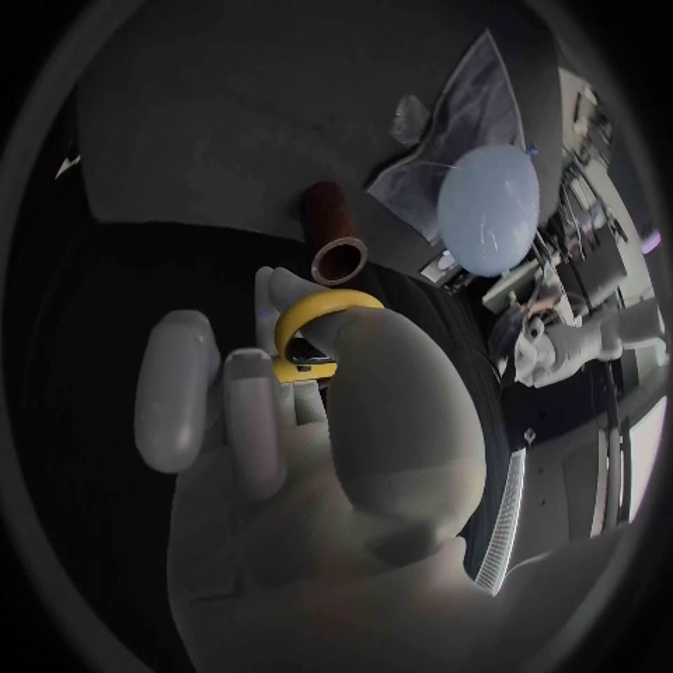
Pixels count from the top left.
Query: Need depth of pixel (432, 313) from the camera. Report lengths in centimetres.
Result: About 144.4 centimetres
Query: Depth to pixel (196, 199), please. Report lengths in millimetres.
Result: About 214 millimetres
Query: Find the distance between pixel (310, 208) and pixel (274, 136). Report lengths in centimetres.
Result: About 9.9 centimetres
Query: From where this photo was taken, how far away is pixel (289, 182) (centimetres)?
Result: About 25.2 centimetres
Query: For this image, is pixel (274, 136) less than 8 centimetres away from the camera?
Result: No
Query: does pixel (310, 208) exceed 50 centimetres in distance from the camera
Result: No
